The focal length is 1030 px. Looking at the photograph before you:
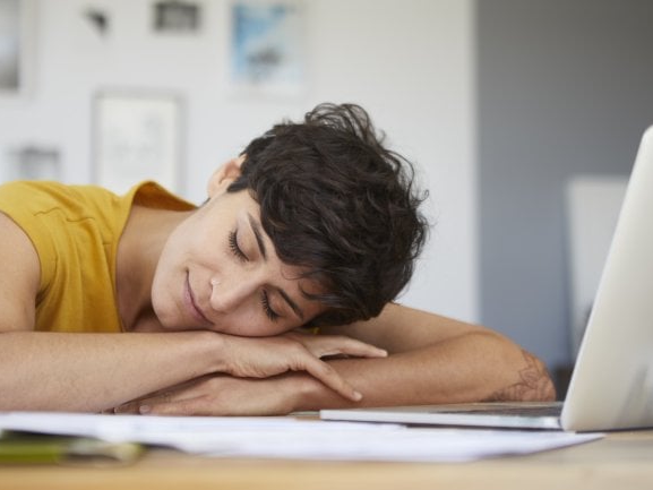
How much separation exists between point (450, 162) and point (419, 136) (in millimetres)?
170

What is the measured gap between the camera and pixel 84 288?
149 centimetres

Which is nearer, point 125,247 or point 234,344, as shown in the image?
point 234,344

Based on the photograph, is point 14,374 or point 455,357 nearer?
point 14,374

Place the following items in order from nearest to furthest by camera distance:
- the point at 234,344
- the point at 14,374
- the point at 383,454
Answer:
the point at 383,454, the point at 14,374, the point at 234,344

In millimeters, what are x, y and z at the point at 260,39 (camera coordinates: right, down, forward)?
(-269, -844, 4223)

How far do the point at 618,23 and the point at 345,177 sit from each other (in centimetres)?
342

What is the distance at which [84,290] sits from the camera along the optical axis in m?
1.49

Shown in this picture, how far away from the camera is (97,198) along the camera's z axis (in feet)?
5.13

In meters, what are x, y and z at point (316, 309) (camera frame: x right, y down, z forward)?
(-0.01, 0.09, 1.41)

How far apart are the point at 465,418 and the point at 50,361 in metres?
0.47

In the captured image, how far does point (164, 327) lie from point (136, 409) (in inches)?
10.9

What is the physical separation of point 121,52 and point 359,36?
0.97 m

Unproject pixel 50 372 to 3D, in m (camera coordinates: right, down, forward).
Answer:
(-0.29, 0.13, 1.08)

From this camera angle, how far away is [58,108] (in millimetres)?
3990

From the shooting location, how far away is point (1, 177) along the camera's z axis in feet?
13.0

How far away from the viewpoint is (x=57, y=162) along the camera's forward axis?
3.98m

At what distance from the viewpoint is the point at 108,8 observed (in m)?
4.08

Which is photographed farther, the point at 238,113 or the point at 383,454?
the point at 238,113

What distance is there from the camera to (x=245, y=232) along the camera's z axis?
1319 millimetres

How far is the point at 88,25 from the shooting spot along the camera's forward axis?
405 centimetres

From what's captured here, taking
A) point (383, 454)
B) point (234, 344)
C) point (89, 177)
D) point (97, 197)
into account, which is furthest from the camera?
point (89, 177)

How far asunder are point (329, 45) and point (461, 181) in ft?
2.55
